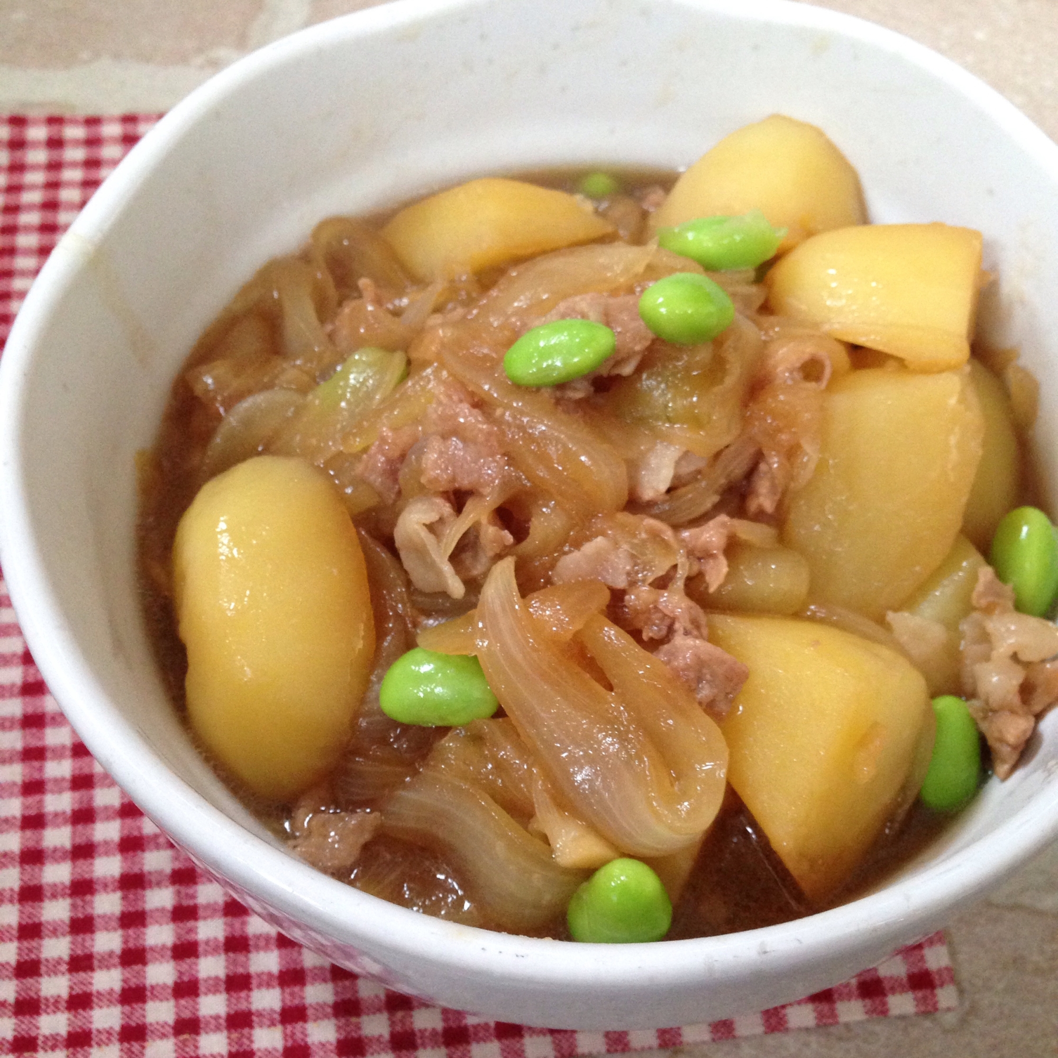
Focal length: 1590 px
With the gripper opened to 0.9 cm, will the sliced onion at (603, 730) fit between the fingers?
No
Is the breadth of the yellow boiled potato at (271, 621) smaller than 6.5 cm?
Yes
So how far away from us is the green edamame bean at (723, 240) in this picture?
23.3 cm
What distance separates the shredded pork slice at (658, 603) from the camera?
20.8 cm
